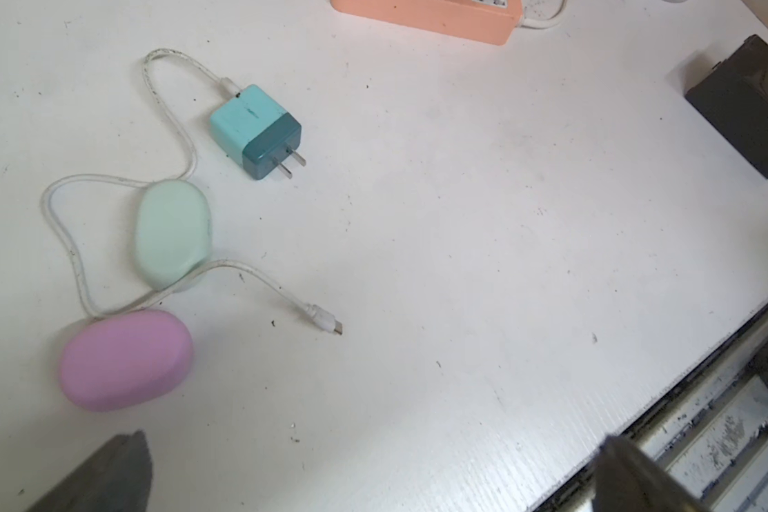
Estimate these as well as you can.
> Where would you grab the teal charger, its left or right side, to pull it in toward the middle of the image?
right
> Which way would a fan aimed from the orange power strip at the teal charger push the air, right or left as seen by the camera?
left
